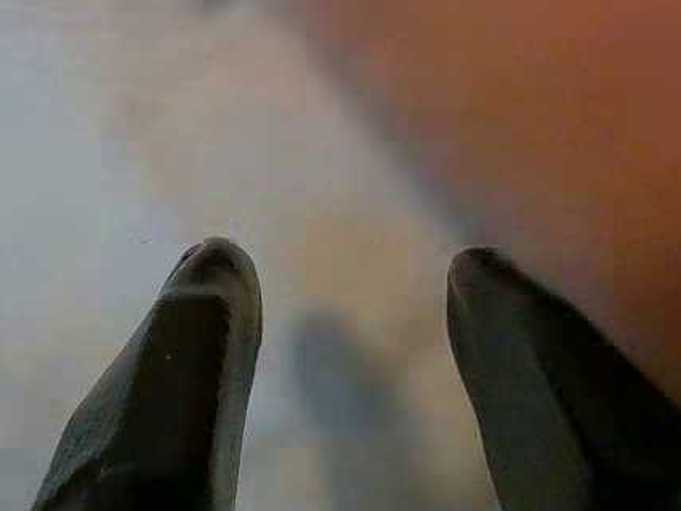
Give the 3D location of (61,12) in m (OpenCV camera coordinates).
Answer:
(-0.073, -0.064, 0.163)

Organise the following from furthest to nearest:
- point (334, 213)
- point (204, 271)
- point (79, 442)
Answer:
1. point (334, 213)
2. point (204, 271)
3. point (79, 442)

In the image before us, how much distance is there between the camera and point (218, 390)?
0.223ft

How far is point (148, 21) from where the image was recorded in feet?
0.51

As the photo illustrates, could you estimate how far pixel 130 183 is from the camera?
14.2 centimetres

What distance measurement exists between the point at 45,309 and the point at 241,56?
7.1cm

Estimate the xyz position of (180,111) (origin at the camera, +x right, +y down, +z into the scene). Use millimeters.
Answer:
(-37, -33, 145)

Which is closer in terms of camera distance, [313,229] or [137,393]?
[137,393]

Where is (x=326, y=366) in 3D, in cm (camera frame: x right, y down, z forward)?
(-0.3, 2.1, 12.5)

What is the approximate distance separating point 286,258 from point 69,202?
5.4 cm

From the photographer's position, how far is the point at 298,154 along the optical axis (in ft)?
0.45

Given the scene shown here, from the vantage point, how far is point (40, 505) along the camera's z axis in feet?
0.21

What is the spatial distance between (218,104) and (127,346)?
0.08 meters

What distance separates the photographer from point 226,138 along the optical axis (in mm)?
140

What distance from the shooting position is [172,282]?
8.6 cm

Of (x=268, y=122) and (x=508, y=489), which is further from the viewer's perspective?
(x=268, y=122)

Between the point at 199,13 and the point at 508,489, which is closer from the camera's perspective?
the point at 508,489

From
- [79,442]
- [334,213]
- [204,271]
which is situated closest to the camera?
[79,442]

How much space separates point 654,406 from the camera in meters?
0.07

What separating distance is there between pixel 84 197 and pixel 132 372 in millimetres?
88

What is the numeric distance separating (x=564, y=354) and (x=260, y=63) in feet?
0.32

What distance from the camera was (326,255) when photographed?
12.9 cm
